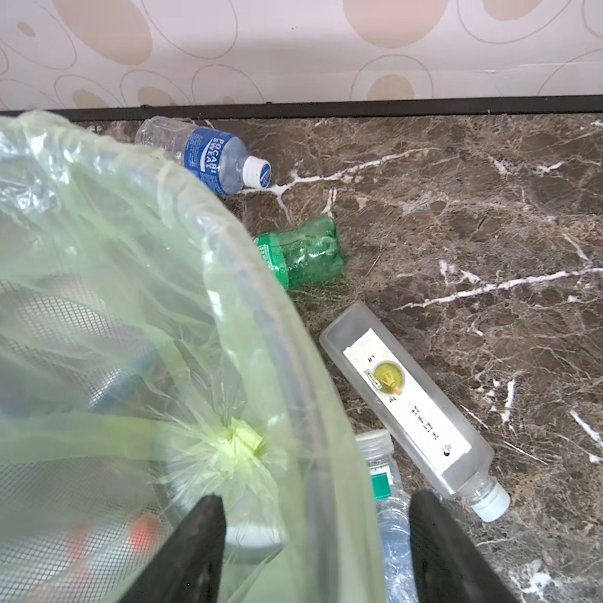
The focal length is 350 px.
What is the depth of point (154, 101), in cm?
51.1
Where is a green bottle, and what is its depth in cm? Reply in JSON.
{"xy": [302, 254], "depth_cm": 35.1}
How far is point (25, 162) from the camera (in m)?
0.12
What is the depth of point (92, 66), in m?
0.47
